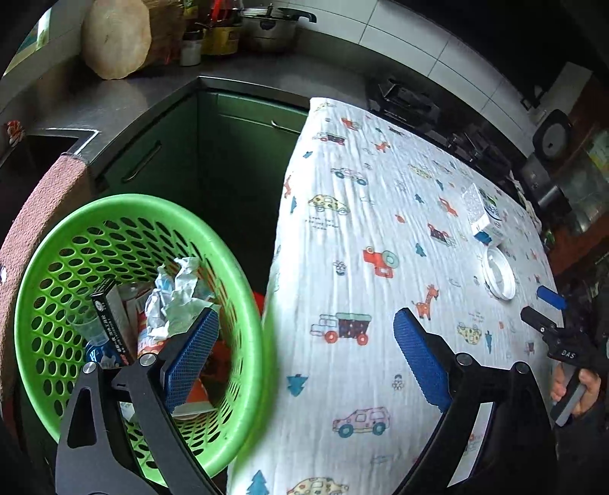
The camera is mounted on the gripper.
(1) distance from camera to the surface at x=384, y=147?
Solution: Around 384 mm.
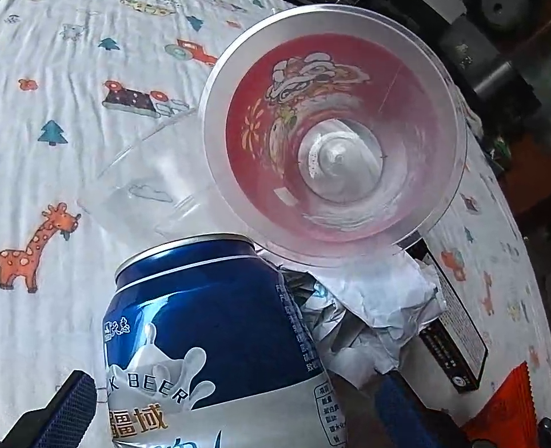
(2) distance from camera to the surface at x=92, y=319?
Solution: Around 126 mm.
